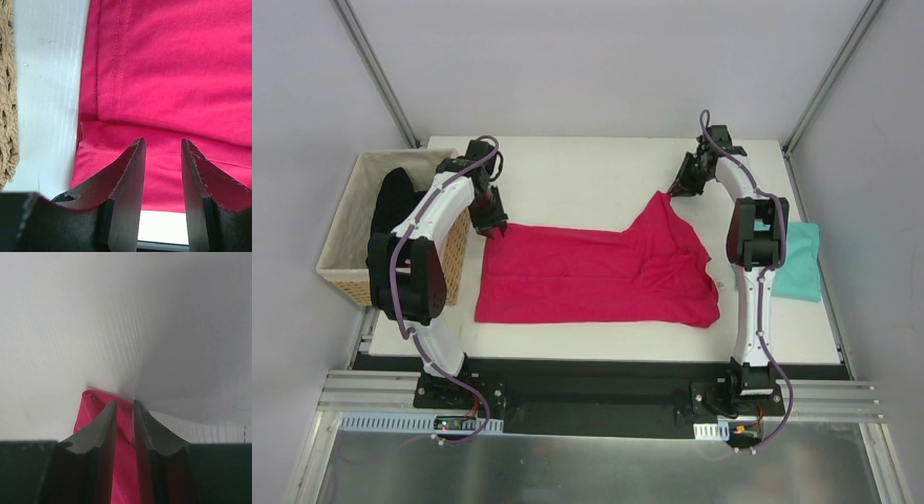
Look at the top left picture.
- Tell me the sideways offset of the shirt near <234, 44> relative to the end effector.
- 5.4 cm right.
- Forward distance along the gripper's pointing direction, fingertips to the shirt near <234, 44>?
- 9.8 cm.
